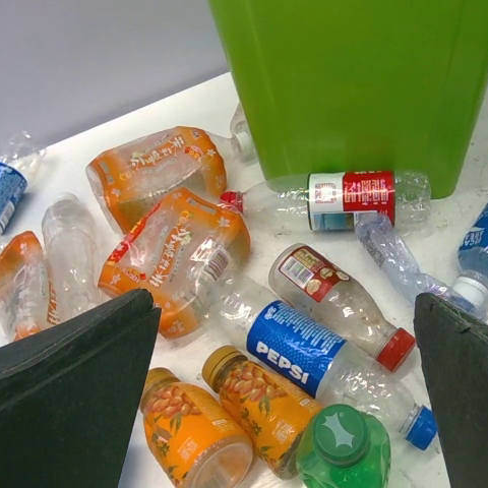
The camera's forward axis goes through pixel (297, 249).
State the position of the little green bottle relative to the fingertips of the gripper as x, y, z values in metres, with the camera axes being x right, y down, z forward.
(0.028, 0.085, 0.072)

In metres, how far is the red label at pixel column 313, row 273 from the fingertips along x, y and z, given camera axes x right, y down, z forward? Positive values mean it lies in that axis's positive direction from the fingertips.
(0.020, 0.006, 0.262)

